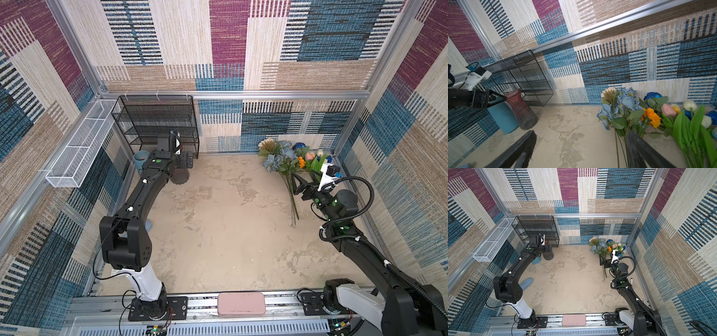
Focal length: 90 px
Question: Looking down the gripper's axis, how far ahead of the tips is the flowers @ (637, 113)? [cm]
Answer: 17 cm

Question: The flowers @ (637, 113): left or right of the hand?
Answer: right

